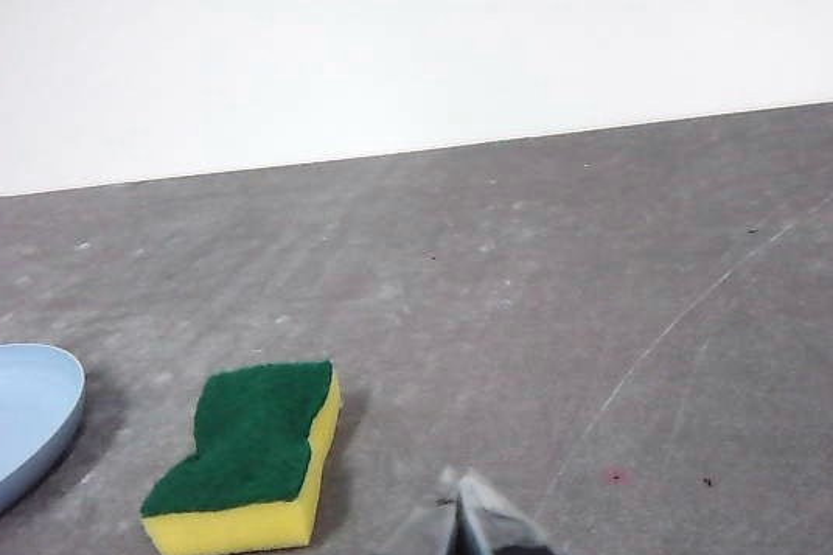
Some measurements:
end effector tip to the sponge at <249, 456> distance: 19.6 centimeters.
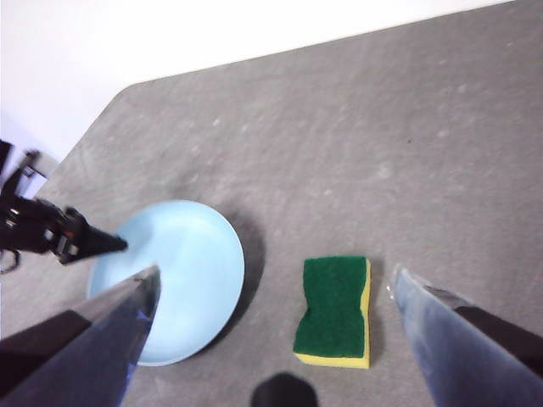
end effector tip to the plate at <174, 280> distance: 41.0 centimeters.
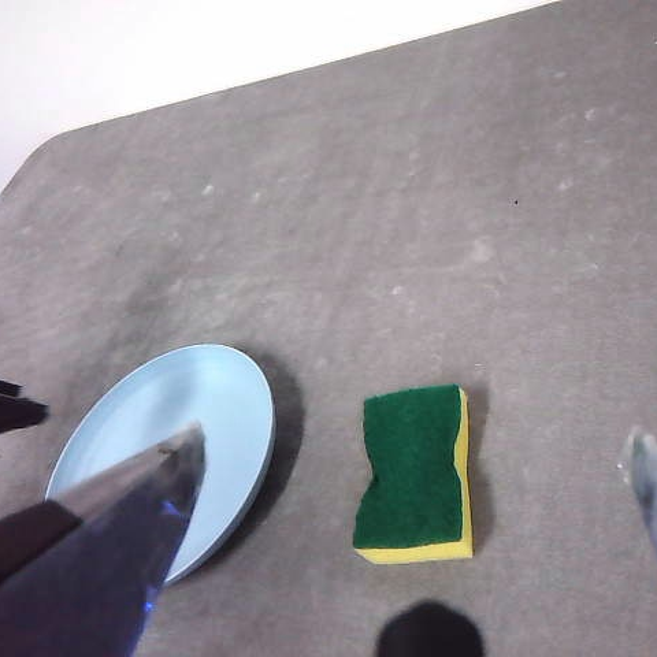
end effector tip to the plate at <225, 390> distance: 39.8 centimeters.
